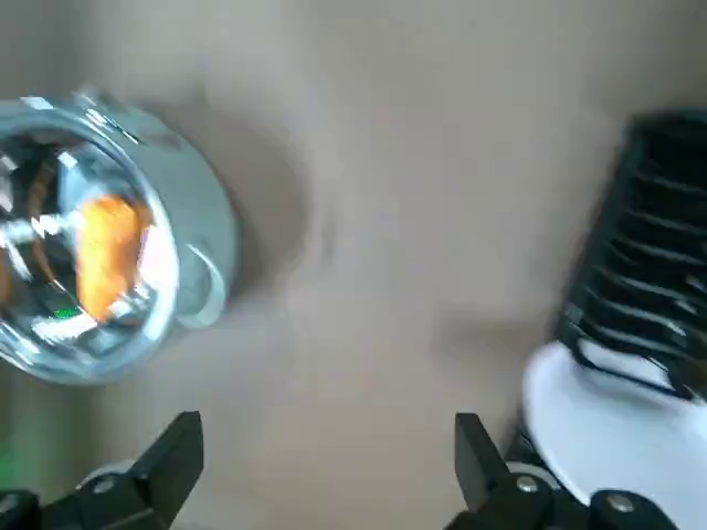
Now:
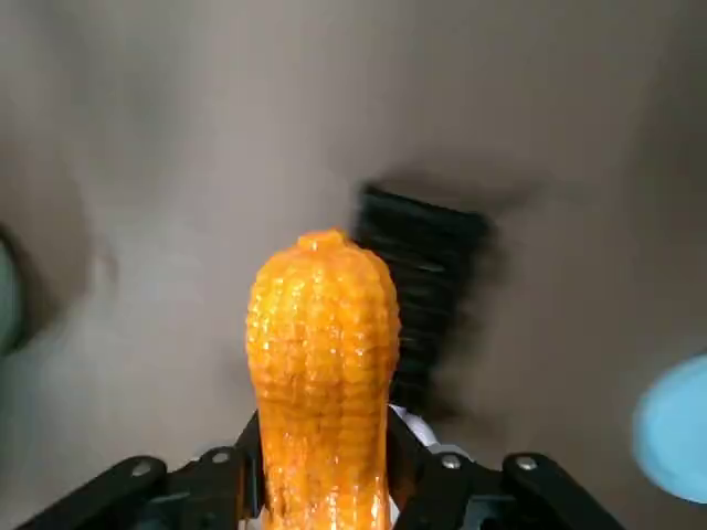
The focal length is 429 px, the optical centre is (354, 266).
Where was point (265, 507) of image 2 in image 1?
moved
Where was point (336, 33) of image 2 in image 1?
out of view
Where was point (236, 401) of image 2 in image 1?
[438, 356]
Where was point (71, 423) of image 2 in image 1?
[250, 380]
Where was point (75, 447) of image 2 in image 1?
[251, 407]
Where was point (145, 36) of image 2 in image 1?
out of view
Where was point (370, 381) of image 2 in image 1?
moved
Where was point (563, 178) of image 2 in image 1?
out of view
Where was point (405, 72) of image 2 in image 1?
out of view
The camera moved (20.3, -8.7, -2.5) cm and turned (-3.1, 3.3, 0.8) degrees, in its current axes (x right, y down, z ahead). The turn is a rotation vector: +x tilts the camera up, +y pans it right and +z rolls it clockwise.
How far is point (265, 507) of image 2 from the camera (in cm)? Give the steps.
Match in image 1: it moved, so can't triangulate
Estimated depth ~ 12.2 cm
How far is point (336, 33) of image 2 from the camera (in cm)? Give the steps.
Match in image 1: out of view, so can't triangulate
Estimated depth ~ 38.0 cm
